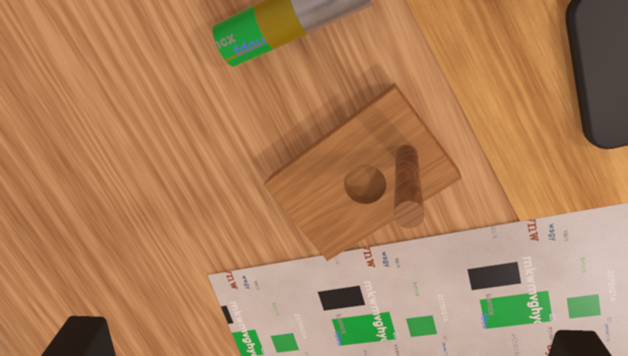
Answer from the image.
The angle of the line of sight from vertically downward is 23°.
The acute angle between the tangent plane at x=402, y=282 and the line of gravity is 90°.
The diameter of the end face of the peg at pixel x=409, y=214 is 1.0 centimeters.
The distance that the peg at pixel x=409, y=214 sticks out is 6.5 centimeters.
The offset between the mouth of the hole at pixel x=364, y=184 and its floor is 0.9 centimeters.
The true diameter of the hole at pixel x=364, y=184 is 2.1 centimeters.
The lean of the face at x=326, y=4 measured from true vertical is 73°.
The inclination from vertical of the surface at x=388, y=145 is 90°.
